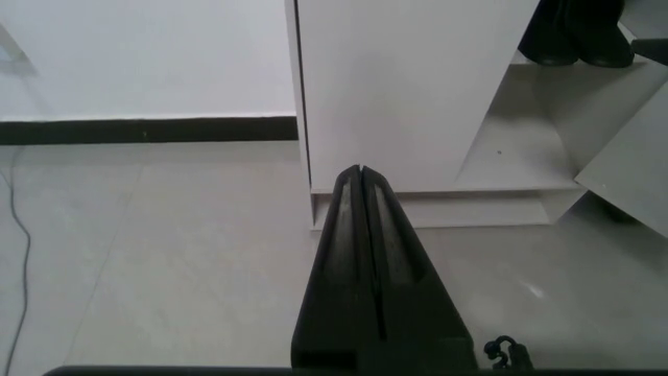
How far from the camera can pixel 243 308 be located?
0.527 m

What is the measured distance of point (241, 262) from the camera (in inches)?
22.33

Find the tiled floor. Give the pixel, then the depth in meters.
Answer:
[156,261], 0.565 meters

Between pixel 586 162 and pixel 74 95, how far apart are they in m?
0.851

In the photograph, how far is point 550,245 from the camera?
0.596m

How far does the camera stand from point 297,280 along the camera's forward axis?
553 millimetres

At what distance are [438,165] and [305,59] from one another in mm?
240

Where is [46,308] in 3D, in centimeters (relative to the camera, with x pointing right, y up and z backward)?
(-44.6, -18.0, -52.6)

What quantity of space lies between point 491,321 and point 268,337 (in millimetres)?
341

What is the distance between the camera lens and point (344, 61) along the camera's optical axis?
0.332m

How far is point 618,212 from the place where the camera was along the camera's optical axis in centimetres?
62.4

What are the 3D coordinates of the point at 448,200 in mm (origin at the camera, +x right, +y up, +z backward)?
(209, -13, -625)

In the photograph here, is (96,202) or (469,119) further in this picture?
(96,202)

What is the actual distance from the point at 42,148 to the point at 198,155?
0.320 m

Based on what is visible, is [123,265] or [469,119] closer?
[469,119]

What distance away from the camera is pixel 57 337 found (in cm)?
50.3

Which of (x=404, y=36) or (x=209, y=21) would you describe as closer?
(x=404, y=36)

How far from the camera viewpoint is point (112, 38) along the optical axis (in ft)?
1.752
